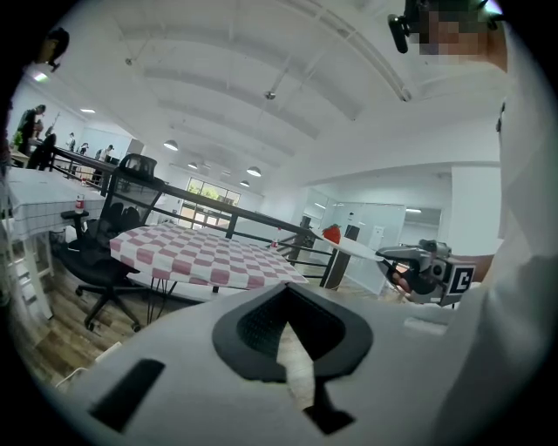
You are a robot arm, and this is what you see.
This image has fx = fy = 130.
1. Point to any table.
x=200, y=258
